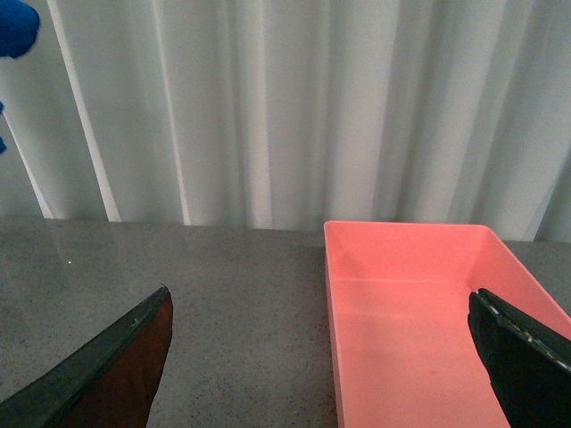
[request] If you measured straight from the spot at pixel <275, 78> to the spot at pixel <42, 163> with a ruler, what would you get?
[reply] Roughly 48.2 centimeters in a straight line.
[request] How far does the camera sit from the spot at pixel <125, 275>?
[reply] Somewhere near 57.6 centimeters.
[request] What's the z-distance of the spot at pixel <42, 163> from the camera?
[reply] Approximately 68.0 centimeters.
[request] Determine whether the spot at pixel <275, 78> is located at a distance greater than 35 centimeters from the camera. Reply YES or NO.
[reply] YES
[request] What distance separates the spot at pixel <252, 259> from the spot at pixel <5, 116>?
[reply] It's about 50.5 centimeters.
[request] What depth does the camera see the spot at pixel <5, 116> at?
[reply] That's 62.3 centimeters.
